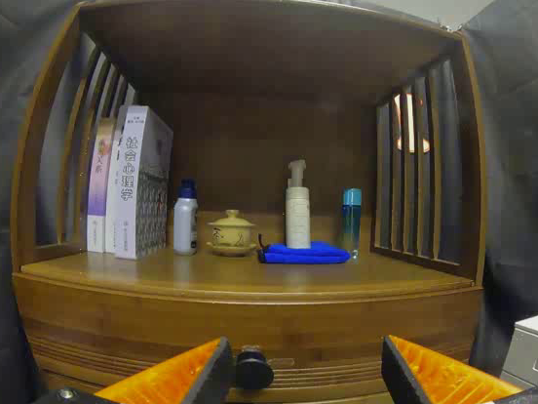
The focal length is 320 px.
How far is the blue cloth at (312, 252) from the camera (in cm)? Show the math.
Real span: about 13.4 cm
Endpoints: (259, 252), (348, 252)
Span in pixels = 348 - 259 = 89 px
Depth = focal length * real span / span in pixels = 320 * 13.4 / 89 = 48.2 cm
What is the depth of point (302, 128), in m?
0.649
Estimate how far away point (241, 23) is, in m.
0.360
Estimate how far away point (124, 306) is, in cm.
25.5
